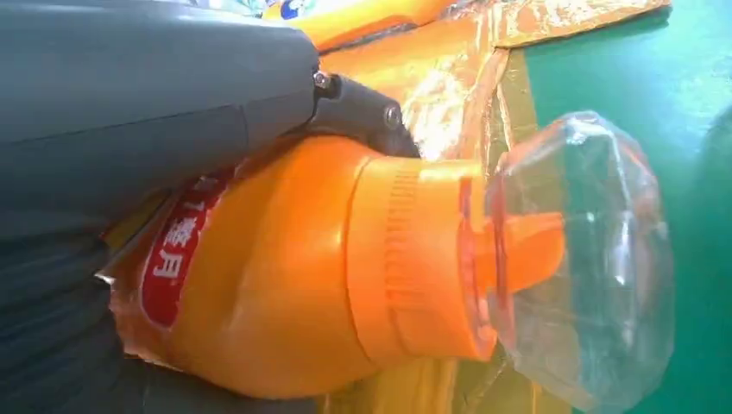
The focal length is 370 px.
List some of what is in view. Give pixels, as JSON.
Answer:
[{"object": "sheet", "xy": [450, 96]}, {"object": "bottle", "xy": [328, 268]}]

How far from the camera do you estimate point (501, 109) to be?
21.4 centimetres

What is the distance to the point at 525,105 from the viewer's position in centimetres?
21.1
